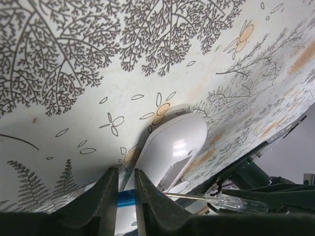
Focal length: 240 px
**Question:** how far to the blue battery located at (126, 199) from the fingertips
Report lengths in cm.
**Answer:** 1.6 cm

